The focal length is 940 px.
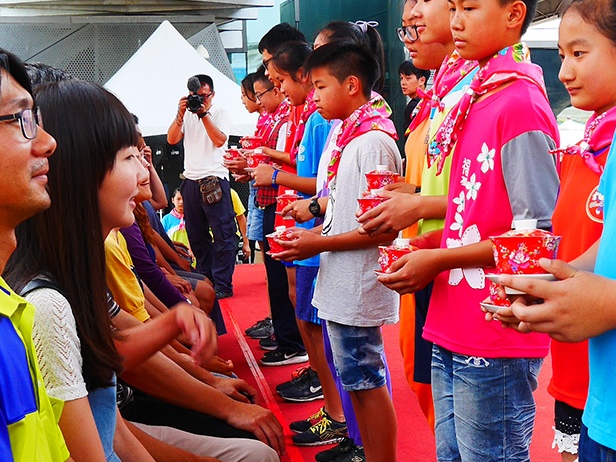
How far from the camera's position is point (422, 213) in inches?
109

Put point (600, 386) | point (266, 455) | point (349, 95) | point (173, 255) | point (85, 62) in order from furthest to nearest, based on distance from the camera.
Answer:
point (85, 62) > point (173, 255) > point (349, 95) > point (266, 455) > point (600, 386)

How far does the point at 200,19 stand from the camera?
15159 millimetres

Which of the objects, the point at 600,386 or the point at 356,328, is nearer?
the point at 600,386

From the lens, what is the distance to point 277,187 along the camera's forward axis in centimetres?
577

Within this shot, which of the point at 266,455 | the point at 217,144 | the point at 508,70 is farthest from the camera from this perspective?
the point at 217,144

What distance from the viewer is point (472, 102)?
253cm

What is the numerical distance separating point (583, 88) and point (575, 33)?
5.3 inches

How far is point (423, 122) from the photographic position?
3.14 meters

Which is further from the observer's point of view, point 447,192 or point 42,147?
point 447,192

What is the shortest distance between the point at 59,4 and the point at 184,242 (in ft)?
26.2

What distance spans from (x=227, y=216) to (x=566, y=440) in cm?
580

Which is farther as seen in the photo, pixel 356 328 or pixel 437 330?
pixel 356 328

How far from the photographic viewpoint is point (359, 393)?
11.5 feet

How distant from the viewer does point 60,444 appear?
180 centimetres

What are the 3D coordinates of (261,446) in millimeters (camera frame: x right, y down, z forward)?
(-154, 717, 3097)

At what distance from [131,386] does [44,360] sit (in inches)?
57.8

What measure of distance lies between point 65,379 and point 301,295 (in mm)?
2837

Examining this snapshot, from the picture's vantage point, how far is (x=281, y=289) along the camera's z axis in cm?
588

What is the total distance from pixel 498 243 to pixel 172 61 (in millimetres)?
9137

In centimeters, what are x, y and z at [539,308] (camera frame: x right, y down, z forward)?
(35, 12, 138)

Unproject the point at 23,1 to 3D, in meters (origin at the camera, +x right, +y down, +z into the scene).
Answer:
(-4.13, -3.31, 14.75)

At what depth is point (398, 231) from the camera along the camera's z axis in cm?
294
